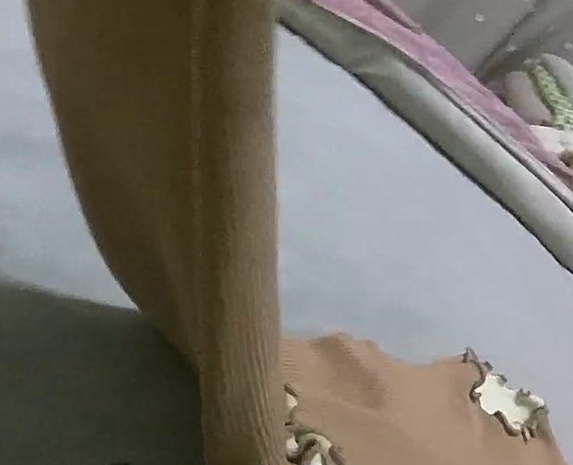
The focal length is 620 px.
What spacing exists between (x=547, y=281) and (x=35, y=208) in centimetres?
68.4

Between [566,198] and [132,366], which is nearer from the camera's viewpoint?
[132,366]

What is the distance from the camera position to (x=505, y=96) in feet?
6.911

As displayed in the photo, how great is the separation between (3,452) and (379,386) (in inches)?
6.99

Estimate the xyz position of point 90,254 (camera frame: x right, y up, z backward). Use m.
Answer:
(-0.078, -0.008, -0.240)

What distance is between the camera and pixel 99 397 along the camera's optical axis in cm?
19.0

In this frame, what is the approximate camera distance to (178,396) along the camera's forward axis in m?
0.214

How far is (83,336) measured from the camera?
0.206m

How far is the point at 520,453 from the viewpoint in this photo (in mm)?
338

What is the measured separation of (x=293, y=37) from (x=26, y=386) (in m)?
0.750

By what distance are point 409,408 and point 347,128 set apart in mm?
400

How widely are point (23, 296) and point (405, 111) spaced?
2.500 feet

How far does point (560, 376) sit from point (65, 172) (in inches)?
18.34

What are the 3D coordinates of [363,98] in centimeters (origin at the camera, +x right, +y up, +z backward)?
(10.4, 17.9, -81.2)

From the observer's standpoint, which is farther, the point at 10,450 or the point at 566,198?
the point at 566,198

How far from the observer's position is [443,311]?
1.454 ft

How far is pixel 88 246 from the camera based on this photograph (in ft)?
0.797

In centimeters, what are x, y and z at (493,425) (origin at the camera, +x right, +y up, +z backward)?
(12.4, -10.9, -34.0)

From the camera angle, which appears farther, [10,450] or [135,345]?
[135,345]

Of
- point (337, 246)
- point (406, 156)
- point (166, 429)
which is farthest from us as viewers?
point (406, 156)

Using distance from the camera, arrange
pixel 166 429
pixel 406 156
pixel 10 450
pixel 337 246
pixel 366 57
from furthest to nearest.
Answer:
pixel 366 57
pixel 406 156
pixel 337 246
pixel 166 429
pixel 10 450

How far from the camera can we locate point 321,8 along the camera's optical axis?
2.796 ft

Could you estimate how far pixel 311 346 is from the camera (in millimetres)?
273
